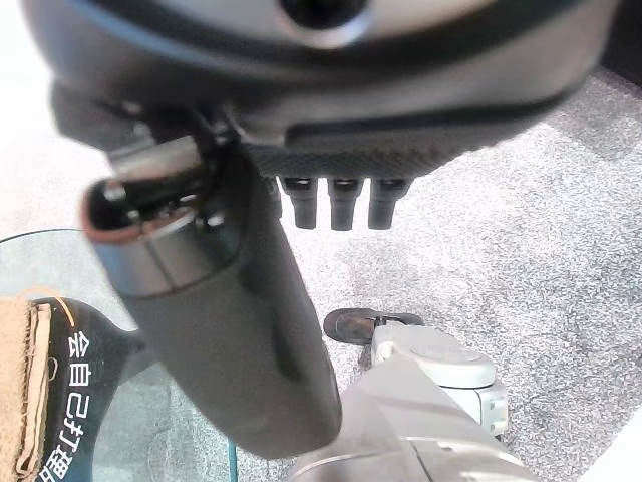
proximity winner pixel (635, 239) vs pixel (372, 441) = pixel (372, 441)
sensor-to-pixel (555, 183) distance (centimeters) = 56.8
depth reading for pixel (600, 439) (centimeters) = 50.5
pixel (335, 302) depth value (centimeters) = 61.7
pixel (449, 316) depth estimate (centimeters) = 57.3
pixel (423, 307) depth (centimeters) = 58.3
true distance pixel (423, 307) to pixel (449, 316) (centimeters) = 4.9
